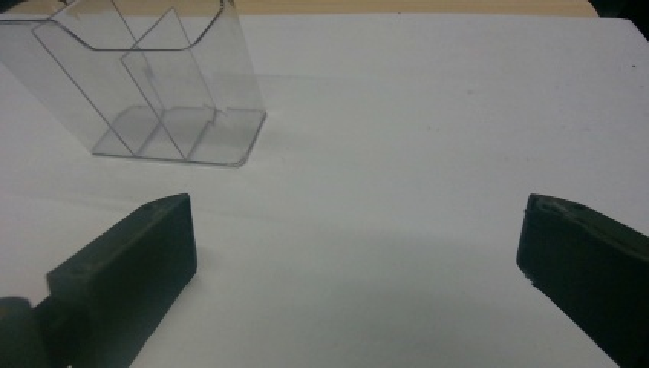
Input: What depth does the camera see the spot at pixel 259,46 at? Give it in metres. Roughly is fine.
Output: That's 0.32 metres.
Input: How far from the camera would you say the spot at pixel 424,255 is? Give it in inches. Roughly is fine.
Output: About 7 inches.
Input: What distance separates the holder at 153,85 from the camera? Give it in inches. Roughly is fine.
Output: Approximately 7 inches.
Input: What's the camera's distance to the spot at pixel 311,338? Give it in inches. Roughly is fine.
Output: Somewhere near 6 inches.
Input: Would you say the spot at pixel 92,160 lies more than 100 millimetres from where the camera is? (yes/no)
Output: Yes
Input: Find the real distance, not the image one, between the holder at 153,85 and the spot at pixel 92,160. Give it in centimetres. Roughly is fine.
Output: approx 11 centimetres
